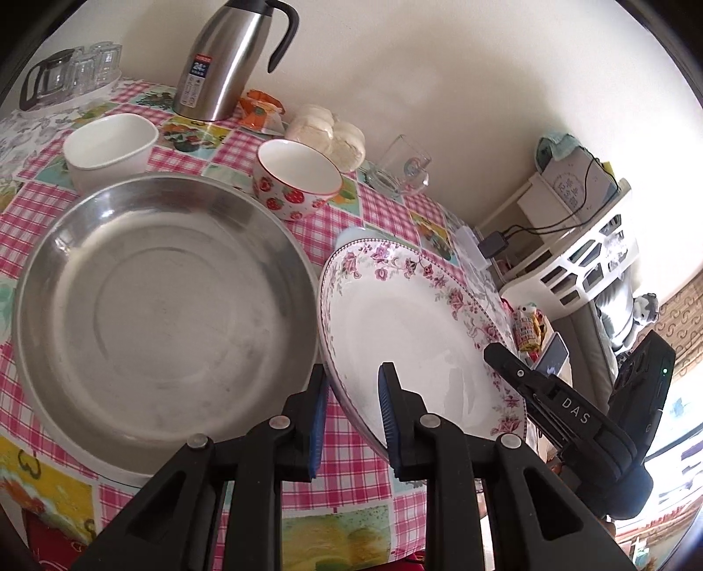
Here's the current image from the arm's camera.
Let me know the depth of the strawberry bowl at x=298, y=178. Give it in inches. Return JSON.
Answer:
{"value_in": 13}
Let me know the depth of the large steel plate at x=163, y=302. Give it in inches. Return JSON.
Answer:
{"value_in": 6}
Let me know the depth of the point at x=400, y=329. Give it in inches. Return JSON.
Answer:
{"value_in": 7}
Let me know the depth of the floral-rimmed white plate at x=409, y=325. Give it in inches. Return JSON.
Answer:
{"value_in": 7}
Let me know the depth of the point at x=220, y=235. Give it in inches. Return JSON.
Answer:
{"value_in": 8}
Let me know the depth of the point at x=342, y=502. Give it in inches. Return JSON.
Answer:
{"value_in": 7}
